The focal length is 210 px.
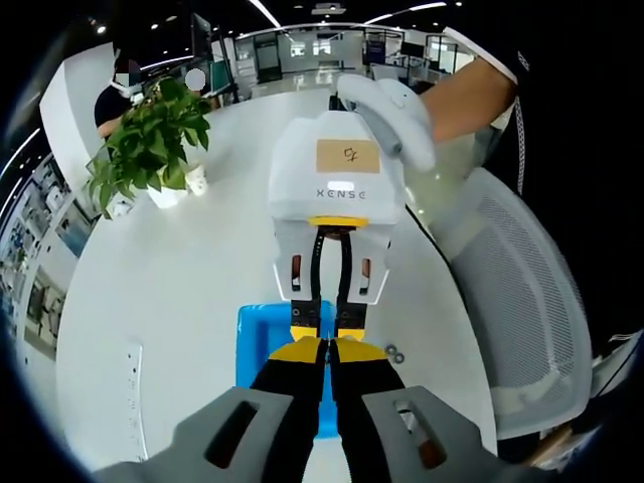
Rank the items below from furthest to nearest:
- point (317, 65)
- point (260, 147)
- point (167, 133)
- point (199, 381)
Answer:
point (317, 65)
point (260, 147)
point (167, 133)
point (199, 381)

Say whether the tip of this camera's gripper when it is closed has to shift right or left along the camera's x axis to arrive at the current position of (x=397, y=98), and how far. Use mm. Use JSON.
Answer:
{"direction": "right", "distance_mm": 30}

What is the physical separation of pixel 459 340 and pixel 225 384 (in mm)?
345

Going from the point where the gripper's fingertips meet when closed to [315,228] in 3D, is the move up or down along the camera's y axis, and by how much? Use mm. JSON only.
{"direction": "up", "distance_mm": 68}

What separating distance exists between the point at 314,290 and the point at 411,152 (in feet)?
0.369

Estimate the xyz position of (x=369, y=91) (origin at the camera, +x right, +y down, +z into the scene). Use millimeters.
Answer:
(21, -71, 80)

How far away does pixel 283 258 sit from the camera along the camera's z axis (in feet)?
0.497

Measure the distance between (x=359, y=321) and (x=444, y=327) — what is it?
0.199 meters

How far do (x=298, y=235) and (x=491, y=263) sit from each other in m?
0.330

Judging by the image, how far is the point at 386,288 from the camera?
31.3cm

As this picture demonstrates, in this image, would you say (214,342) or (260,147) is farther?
(260,147)

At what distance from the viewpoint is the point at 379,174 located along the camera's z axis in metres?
0.081

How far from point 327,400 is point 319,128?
28.1 centimetres

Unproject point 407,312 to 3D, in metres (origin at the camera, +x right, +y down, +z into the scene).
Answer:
(0.121, 0.103, 0.286)

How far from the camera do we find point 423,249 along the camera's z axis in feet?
1.160

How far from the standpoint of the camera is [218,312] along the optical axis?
0.298m

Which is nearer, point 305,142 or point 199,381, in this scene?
point 305,142

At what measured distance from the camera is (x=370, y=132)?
8.4cm

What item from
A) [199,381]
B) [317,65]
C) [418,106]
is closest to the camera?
[418,106]

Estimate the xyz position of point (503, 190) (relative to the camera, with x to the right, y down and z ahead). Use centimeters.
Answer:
(28.4, -8.3, 24.2)

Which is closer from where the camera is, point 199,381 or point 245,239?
point 199,381

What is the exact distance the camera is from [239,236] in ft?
1.294

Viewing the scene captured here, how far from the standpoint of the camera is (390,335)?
26.6 centimetres

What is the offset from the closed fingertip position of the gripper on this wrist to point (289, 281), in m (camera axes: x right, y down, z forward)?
(-0.030, -0.030, 0.036)

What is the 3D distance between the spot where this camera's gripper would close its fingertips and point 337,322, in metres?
0.038

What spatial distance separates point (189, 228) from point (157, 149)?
0.660 feet

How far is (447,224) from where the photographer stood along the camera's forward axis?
1.181ft
